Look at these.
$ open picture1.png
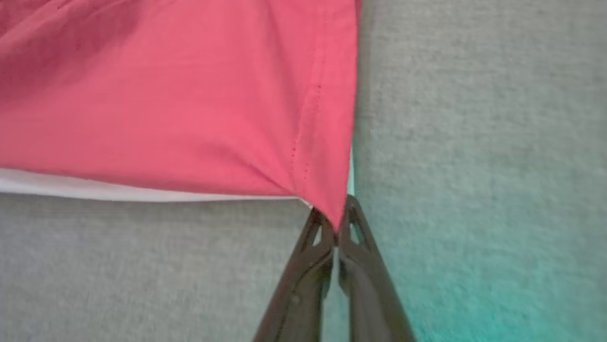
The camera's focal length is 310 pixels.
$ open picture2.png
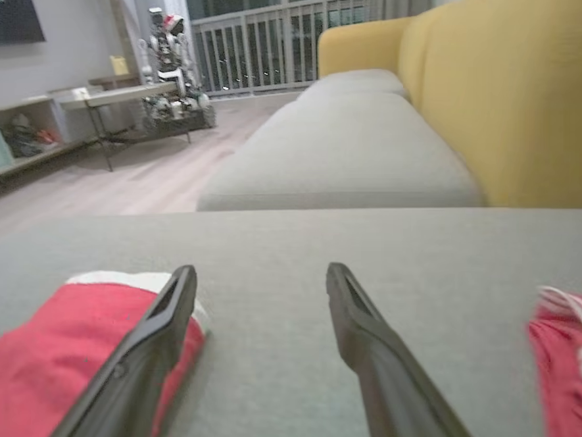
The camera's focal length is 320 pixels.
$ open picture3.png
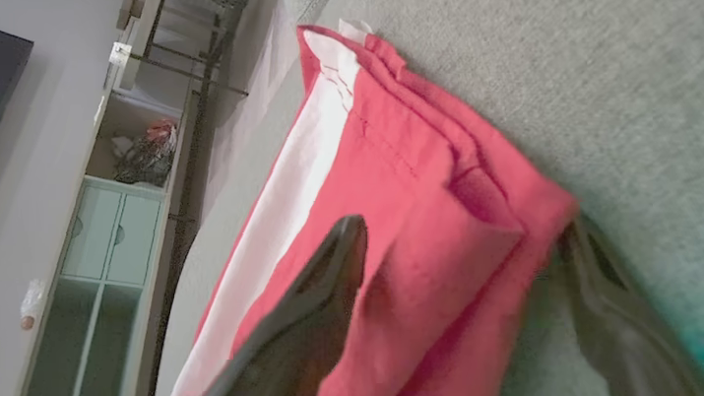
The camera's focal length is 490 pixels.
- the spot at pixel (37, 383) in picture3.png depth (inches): 77
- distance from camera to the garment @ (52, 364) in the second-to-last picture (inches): 7
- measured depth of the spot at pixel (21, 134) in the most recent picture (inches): 103
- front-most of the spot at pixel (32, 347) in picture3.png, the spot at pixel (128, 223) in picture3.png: spot at pixel (32, 347) in picture3.png
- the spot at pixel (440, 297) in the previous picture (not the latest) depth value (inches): 11
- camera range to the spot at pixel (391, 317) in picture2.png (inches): 10
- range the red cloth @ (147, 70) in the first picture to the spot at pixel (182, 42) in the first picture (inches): 1
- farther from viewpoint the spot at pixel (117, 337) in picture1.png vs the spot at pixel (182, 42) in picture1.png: spot at pixel (182, 42) in picture1.png
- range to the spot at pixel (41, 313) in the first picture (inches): 6
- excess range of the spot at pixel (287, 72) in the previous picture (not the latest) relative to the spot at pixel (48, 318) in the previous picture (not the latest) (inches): 147
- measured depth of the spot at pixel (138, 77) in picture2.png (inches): 124
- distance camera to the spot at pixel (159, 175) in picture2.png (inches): 77
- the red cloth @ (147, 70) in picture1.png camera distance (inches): 7
